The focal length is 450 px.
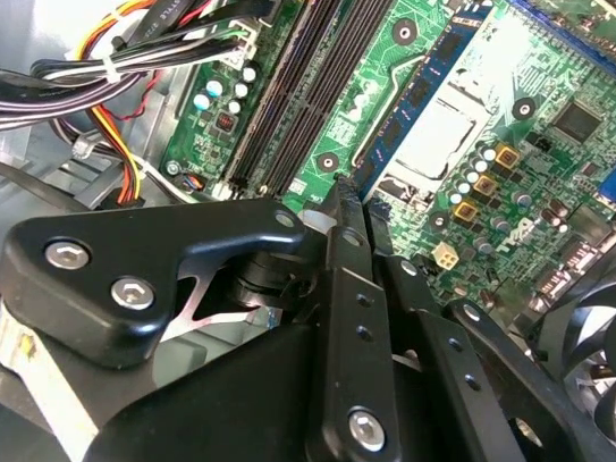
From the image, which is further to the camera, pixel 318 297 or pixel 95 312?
pixel 318 297

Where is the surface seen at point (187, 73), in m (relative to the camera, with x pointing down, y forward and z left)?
(-0.079, 0.228, 0.060)

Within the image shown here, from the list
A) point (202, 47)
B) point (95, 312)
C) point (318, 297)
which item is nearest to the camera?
point (95, 312)

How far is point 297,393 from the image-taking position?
2.82 inches

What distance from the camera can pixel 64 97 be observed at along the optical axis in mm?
166

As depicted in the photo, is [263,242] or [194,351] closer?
[263,242]

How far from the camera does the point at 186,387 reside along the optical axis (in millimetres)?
64

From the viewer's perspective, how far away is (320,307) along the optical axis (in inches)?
3.62

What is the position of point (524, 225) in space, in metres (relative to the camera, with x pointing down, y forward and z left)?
(-0.003, 0.263, -0.128)

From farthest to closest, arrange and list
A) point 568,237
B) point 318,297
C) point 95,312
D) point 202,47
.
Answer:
point 568,237 → point 202,47 → point 318,297 → point 95,312

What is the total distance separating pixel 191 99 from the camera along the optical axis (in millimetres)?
231

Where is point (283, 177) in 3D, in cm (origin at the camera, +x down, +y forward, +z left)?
(-2.9, 24.8, 1.4)

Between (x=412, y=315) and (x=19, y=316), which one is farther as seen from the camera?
(x=412, y=315)

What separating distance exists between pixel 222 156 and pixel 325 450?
0.675ft

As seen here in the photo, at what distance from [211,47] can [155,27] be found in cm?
2.2

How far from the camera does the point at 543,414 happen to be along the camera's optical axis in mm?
94

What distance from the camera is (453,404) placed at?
7.6cm

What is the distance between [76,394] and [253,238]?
49mm

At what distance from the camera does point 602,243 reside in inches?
9.15

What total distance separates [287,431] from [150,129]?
21.6cm

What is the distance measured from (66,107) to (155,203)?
0.354 ft

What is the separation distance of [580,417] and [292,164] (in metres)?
0.181

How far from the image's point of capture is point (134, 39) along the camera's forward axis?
0.550 ft
